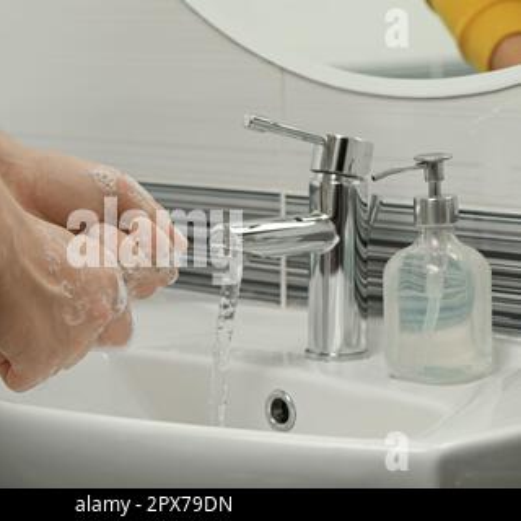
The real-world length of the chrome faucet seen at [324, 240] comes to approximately sixteen centimetres.
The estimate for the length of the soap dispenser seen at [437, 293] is sixteen centimetres.
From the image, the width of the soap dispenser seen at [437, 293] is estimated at seven centimetres.
